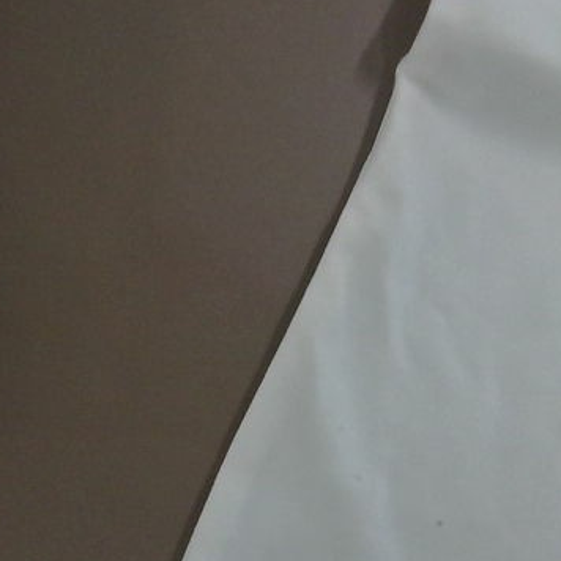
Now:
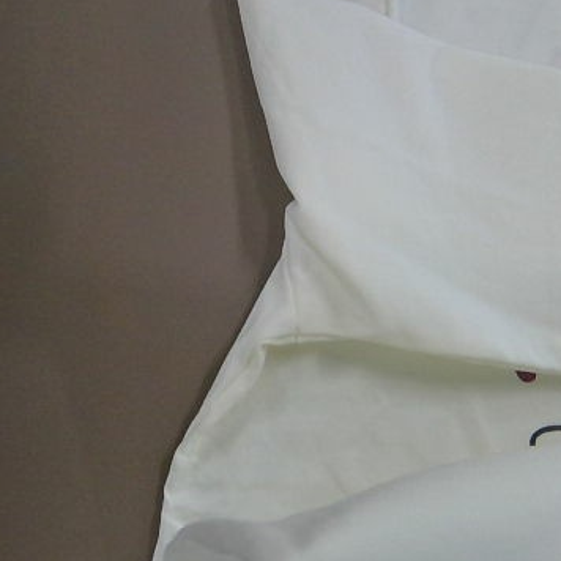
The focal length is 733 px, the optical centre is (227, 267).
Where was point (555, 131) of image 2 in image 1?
out of view
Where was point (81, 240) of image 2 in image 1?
out of view
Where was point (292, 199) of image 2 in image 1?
out of view
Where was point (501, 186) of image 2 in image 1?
out of view
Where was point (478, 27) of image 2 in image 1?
out of view
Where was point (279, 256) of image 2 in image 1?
out of view
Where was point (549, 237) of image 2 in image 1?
out of view
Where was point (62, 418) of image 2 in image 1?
out of view
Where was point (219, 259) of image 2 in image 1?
out of view
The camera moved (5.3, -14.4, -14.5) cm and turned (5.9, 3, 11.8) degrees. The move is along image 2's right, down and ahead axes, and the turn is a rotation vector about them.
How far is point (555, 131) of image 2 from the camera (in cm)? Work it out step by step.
Same point in image 1: out of view, so can't triangulate
Depth by eye ≈ 35.1 cm
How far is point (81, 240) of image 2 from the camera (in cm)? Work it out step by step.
Same point in image 1: out of view, so can't triangulate
Depth by eye ≈ 32.4 cm
